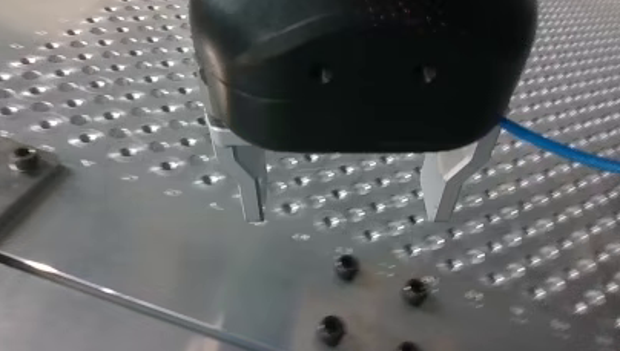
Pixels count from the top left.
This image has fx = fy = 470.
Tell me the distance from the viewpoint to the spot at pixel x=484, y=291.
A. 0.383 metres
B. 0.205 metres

B

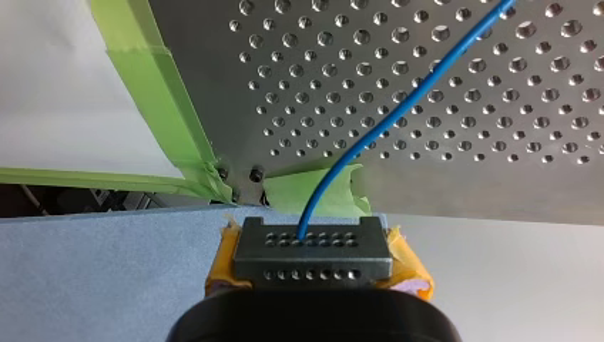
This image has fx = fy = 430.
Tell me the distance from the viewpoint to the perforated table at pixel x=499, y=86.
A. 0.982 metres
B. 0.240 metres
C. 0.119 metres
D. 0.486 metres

B

